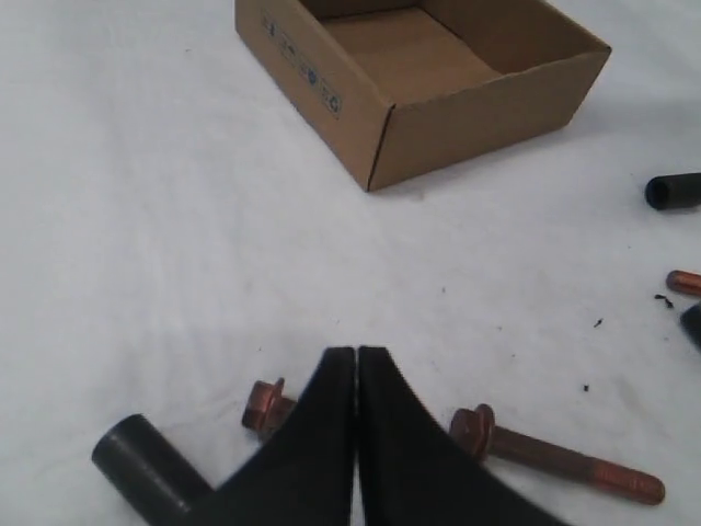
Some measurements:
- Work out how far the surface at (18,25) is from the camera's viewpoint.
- Relative to the camera, the surface at (18,25) sits at a depth of 29.1 cm.
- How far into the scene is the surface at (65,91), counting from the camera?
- The camera sees the surface at (65,91) at a depth of 26.5 cm.
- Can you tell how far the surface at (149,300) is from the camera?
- In this image, the depth of the surface at (149,300) is roughly 19.9 cm.
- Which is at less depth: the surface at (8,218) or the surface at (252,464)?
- Of the surface at (8,218) and the surface at (252,464), the one in front from the camera's view is the surface at (252,464).
